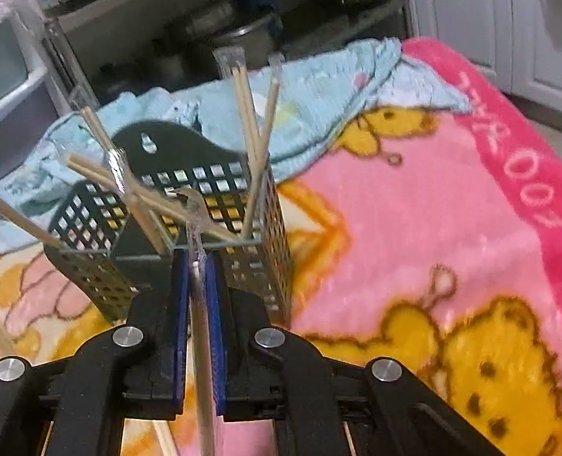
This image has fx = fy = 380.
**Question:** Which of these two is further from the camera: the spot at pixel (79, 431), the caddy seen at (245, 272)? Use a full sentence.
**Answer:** Of the spot at pixel (79, 431) and the caddy seen at (245, 272), the more remote from the camera is the caddy seen at (245, 272).

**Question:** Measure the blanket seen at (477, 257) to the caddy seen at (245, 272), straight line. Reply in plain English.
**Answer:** Straight-line distance, the blanket seen at (477, 257) to the caddy seen at (245, 272): 0.191 m.

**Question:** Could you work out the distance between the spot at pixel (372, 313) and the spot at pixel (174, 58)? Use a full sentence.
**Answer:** The estimated distance from the spot at pixel (174, 58) to the spot at pixel (372, 313) is 0.911 m.

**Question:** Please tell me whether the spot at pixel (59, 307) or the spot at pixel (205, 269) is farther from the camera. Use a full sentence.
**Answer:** As for the spot at pixel (59, 307) and the spot at pixel (205, 269), the farther away is the spot at pixel (59, 307).

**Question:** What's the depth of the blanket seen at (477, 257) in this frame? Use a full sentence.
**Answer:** From the viewpoint of this photo, the blanket seen at (477, 257) is 0.287 m away.

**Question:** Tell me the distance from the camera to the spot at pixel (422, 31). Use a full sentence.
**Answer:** The scene depth at the spot at pixel (422, 31) is 1.260 m.

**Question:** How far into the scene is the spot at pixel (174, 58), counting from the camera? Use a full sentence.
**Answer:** The estimated depth of the spot at pixel (174, 58) from the camera is 0.936 m.

